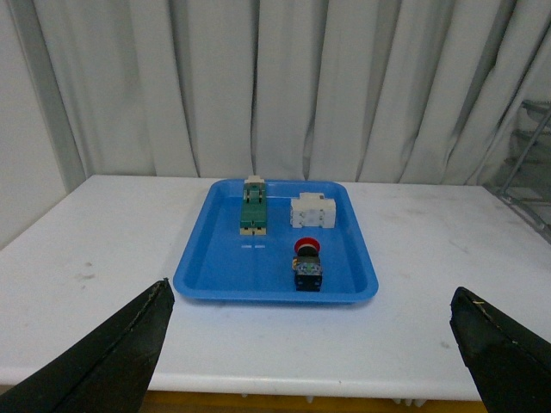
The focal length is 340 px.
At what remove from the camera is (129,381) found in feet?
0.257

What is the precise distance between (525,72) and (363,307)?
516mm

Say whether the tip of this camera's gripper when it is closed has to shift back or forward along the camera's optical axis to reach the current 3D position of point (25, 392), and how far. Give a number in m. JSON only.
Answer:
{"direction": "back", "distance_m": 0.042}

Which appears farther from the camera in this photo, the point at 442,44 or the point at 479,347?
the point at 442,44

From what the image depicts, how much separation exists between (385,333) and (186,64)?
53.8 centimetres

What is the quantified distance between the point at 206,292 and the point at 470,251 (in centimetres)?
42.2

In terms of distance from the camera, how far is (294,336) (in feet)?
1.316

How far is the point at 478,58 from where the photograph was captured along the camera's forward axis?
1.906ft

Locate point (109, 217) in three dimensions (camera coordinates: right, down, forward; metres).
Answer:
(-0.298, 0.010, 0.618)

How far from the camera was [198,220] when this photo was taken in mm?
555

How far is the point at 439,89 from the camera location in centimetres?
61.2

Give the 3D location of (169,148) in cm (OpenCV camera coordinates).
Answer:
(-21.6, -12.9, 70.1)

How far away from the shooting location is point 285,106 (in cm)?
64.2

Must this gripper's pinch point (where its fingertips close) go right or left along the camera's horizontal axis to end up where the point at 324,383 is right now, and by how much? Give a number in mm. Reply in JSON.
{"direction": "right", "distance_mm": 42}

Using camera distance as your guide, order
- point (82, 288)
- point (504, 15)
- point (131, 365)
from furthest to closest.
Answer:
point (504, 15), point (82, 288), point (131, 365)

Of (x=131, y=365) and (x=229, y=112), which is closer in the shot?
(x=131, y=365)

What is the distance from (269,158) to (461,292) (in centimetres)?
63.1

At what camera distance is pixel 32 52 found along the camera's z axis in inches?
23.05

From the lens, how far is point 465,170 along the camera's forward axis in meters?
0.723

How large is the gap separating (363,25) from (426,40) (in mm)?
115

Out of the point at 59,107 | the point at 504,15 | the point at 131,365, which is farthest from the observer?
the point at 59,107

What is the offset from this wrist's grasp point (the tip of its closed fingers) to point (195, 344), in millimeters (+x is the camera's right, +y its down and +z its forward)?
(-100, 130, 287)

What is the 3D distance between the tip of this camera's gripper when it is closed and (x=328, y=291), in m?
0.379

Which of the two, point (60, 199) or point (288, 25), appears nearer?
point (288, 25)

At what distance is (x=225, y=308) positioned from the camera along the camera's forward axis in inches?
17.19

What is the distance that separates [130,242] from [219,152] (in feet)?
0.843

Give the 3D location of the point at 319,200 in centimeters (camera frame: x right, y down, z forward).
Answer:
(7.9, -2.0, 60.7)
